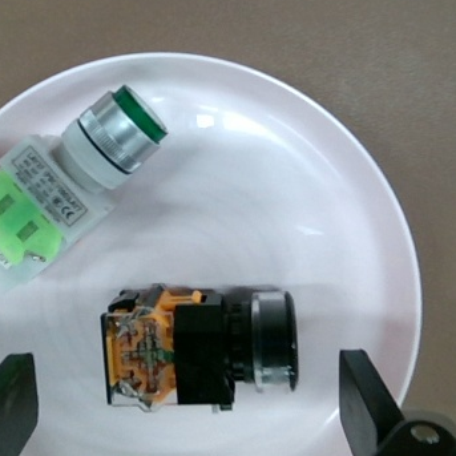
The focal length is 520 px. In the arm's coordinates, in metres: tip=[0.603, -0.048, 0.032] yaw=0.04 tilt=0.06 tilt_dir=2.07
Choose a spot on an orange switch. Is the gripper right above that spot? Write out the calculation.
Orange switch: at (198, 347)
Where the gripper would land: (189, 348)
Error right in the image ≈ 0.003 m
Error up in the image ≈ 0.000 m
Image right, in the arm's axes = (cos(yaw), sin(yaw)) = (cos(0.04), sin(0.04)) = (0.999, 0.040)
Image up, in the arm's axes = (-sin(yaw), cos(yaw)) = (-0.040, 0.999)
Move = error right × image right + error up × image up = 0.003 × (0.999, 0.040) + 0.000 × (-0.040, 0.999) = (0.003, 0.000) m
Goal = tip + move = (0.603, -0.048) + (0.003, 0.000) = (0.606, -0.048) m
Distance to move = √(0.003² + 0.000²) = 0.003 m
Lined up (within 0.02 m)? 0.003 < 0.02, so yes
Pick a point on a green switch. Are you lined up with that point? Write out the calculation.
Green switch: at (52, 192)
Where the gripper would land: (189, 348)
Error right in the image ≈ -0.045 m
Error up in the image ≈ 0.054 m
Image right, in the arm's axes = (cos(yaw), sin(yaw)) = (cos(0.04), sin(0.04)) = (0.999, 0.040)
Image up, in the arm's axes = (-sin(yaw), cos(yaw)) = (-0.040, 0.999)
Move = error right × image right + error up × image up = -0.045 × (0.999, 0.040) + 0.054 × (-0.040, 0.999) = (-0.047, 0.052) m
Goal = tip + move = (0.603, -0.048) + (-0.047, 0.052) = (0.556, 0.004) m
Distance to move = √((-0.047)² + 0.052²) = 0.070 m
Lined up (within 0.02 m)? 0.070 ≥ 0.02, so no
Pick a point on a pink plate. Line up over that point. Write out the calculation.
Pink plate: at (351, 212)
Where the gripper would land: (189, 348)
Error right in the image ≈ 0.059 m
Error up in the image ≈ 0.043 m
Image right, in the arm's axes = (cos(yaw), sin(yaw)) = (cos(0.04), sin(0.04)) = (0.999, 0.040)
Image up, in the arm's axes = (-sin(yaw), cos(yaw)) = (-0.040, 0.999)
Move = error right × image right + error up × image up = 0.059 × (0.999, 0.040) + 0.043 × (-0.040, 0.999) = (0.057, 0.045) m
Goal = tip + move = (0.603, -0.048) + (0.057, 0.045) = (0.660, -0.003) m
Distance to move = √(0.057² + 0.045²) = 0.073 m
Lined up before the move (within 0.02 m)? 0.073 ≥ 0.02, so no
